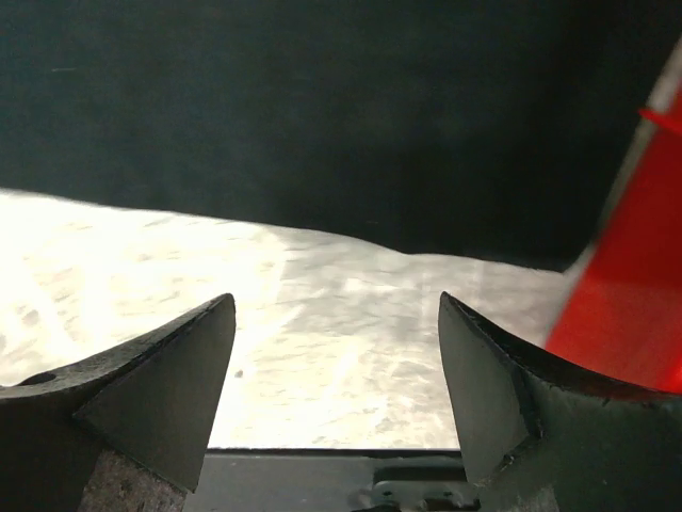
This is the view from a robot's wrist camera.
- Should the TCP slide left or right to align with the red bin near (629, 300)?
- Right.
